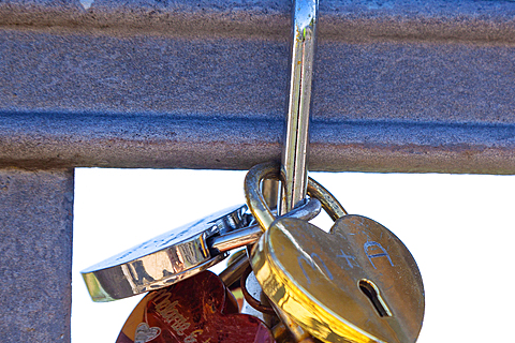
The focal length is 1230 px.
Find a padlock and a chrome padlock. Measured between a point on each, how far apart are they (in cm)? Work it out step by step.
Padlock: at (293, 154), depth ≈ 34.5 cm
Chrome padlock: at (178, 253), depth ≈ 34.2 cm
Gap in the image plane ≈ 4.2 cm
Depth gap = 34.5 - 34.2 = 0.3 cm
Straight-line distance = √(gap in the image plane² + depth gap²) = √(4.2² + 0.3²) = 4.2 cm
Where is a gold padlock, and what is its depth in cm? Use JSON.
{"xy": [339, 277], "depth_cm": 32.4}
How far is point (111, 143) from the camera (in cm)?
34.6
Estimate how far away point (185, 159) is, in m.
0.350
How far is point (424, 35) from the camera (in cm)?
36.5
